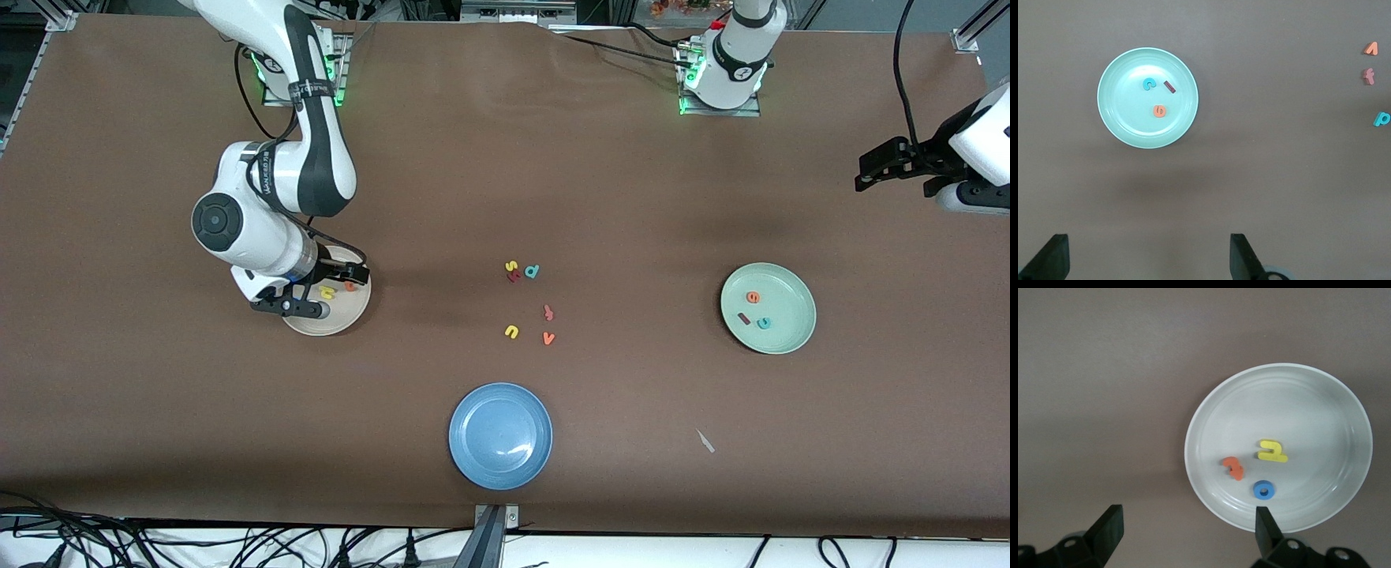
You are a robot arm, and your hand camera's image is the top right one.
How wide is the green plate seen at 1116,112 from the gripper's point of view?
I'd estimate 199 millimeters.

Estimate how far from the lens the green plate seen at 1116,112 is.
Estimated at 553 millimeters.

